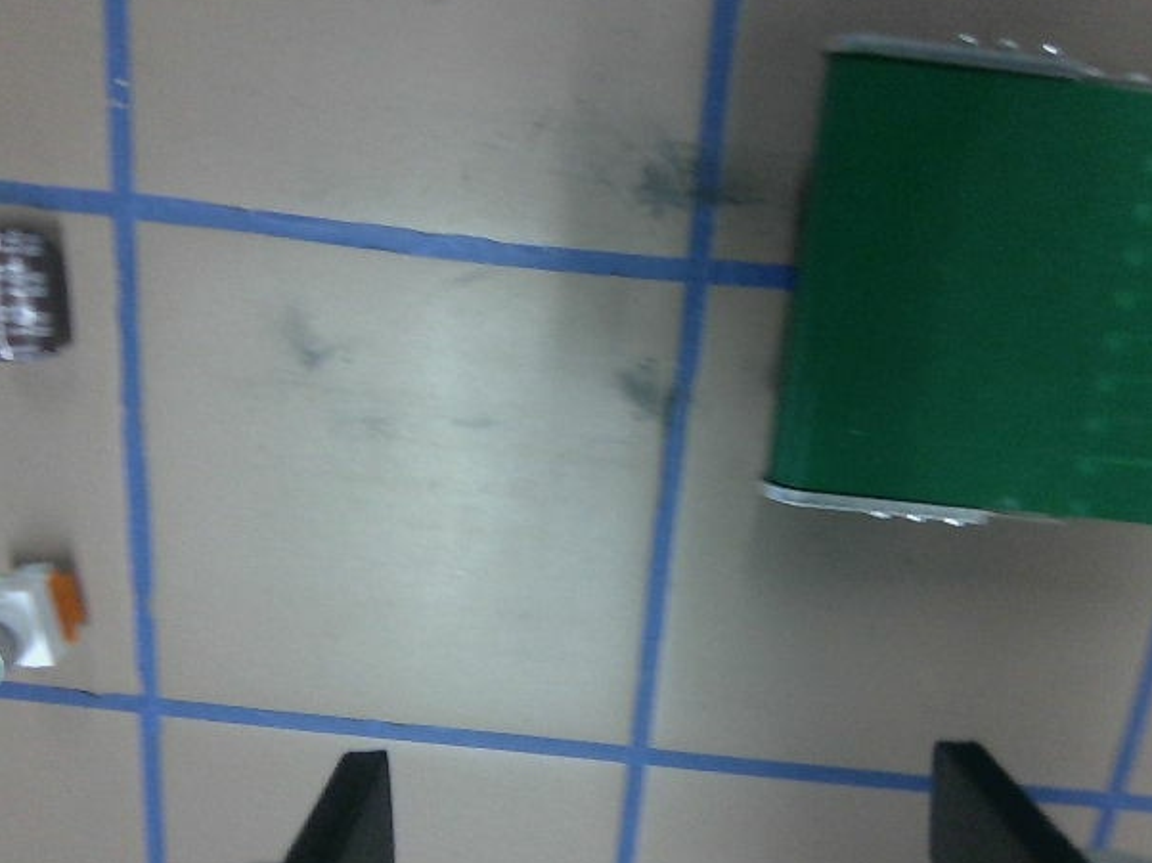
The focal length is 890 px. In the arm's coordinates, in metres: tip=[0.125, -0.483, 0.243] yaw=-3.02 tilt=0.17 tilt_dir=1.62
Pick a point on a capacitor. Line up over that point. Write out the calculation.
Capacitor: pixel (20, 295)
Spot straight below the gripper: (618, 427)
Offset right in the picture ~ -0.250 m
Offset up in the picture ~ 0.064 m
Picture right, in the arm's axes = (cos(yaw), sin(yaw)) = (cos(-3.02), sin(-3.02)) = (-0.993, -0.121)
Picture up, in the arm's axes = (-sin(yaw), cos(yaw)) = (0.121, -0.993)
Move = offset right * picture right + offset up * picture up = -0.250 * (-0.993, -0.121) + 0.064 * (0.121, -0.993) = (0.256, -0.033) m
New position = tip + move = (0.125, -0.483) + (0.256, -0.033) = (0.381, -0.516) m
Distance to move = sqrt(0.256**2 + (-0.033)**2) = 0.258 m
Lined up before the move (within 0.02 m)? 0.258 >= 0.02, so no
